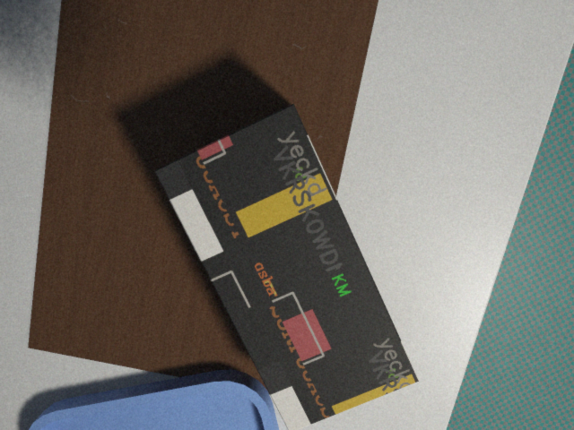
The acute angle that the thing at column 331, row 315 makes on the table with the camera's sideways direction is 65°.
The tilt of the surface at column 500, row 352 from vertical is 90°.
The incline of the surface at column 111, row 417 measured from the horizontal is 0°.
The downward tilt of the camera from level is 79°.
